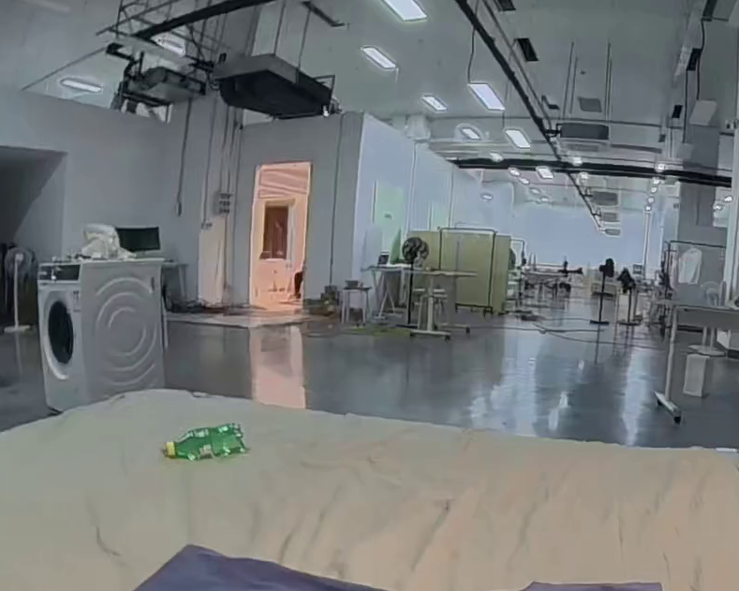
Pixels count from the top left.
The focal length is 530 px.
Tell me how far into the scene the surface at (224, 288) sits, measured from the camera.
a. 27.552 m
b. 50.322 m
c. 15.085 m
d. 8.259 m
d.
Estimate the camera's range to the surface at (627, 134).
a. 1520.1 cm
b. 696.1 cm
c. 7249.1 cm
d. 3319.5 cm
b.
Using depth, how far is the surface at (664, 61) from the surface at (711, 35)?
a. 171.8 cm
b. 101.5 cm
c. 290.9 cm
b.
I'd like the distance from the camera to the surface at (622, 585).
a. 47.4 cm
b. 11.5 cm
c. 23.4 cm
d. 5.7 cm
a.
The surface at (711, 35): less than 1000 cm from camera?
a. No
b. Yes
b.
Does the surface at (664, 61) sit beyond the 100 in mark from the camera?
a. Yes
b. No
a.
